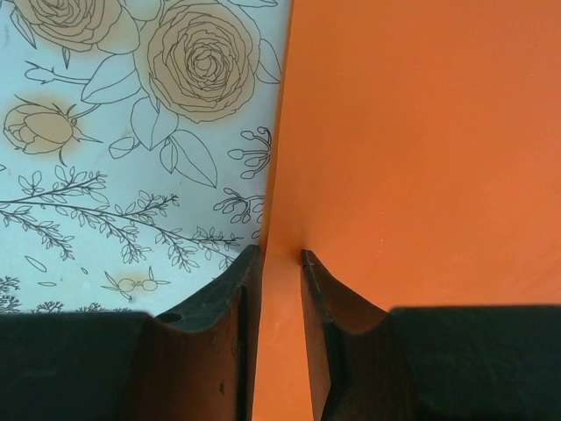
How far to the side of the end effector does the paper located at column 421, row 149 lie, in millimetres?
right by 62
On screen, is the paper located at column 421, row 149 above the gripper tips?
yes
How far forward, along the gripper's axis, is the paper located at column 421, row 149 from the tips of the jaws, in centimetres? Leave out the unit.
3.6
